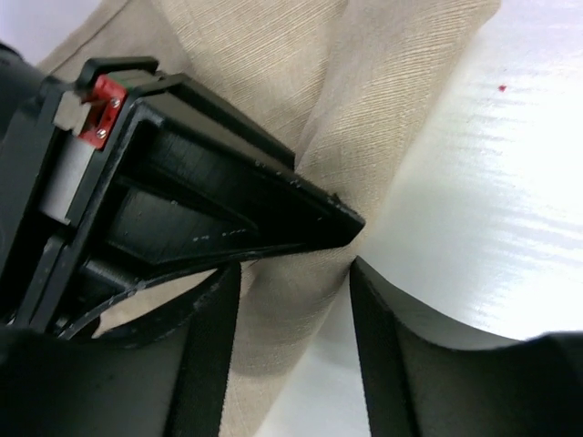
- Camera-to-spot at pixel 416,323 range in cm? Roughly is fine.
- 8 centimeters
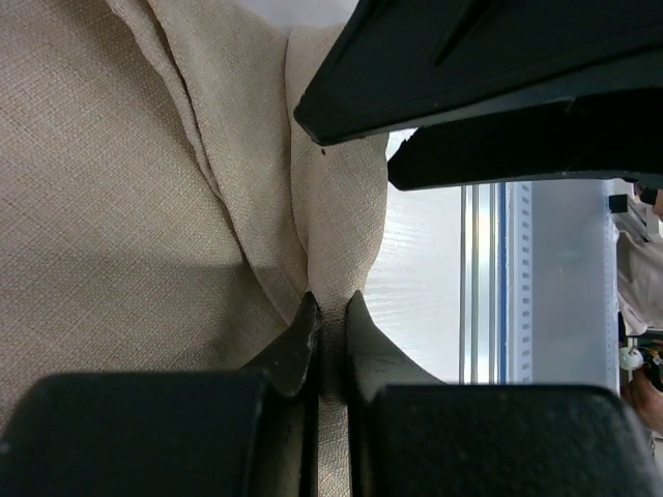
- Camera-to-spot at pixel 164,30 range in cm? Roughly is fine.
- 12 centimeters
